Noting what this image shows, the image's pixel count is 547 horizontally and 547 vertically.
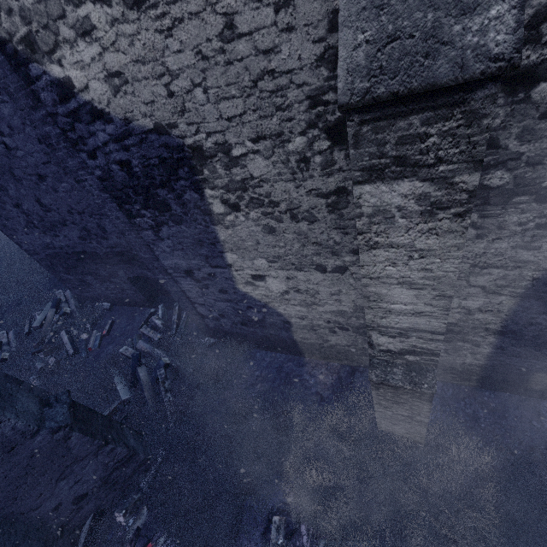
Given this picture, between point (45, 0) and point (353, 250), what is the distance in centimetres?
374

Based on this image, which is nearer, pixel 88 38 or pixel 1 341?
pixel 88 38

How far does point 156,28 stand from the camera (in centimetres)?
227

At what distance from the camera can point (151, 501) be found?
4.48 metres

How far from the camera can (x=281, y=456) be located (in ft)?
13.5

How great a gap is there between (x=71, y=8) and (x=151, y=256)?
3.24m

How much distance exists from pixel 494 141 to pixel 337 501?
174 inches

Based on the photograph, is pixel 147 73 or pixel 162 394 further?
pixel 162 394

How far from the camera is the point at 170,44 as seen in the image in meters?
2.32

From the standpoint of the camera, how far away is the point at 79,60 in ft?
8.84

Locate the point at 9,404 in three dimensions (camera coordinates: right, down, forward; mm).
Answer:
(-3167, 1576, 3285)

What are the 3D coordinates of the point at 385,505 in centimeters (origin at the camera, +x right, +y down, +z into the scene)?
(146, 301, 354)

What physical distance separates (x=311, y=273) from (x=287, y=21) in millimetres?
2612

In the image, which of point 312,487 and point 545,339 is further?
point 312,487

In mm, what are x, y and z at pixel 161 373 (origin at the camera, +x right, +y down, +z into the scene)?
(-2397, 2123, 5832)

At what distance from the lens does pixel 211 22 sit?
2115mm

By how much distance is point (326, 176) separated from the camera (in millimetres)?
2699

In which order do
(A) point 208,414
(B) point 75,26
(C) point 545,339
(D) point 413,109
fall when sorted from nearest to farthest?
(D) point 413,109 < (B) point 75,26 < (C) point 545,339 < (A) point 208,414

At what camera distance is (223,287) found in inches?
190

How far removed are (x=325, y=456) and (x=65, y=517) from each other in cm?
397

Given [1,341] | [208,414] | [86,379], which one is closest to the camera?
[208,414]

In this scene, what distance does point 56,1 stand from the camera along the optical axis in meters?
2.38

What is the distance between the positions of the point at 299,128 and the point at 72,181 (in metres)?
4.91
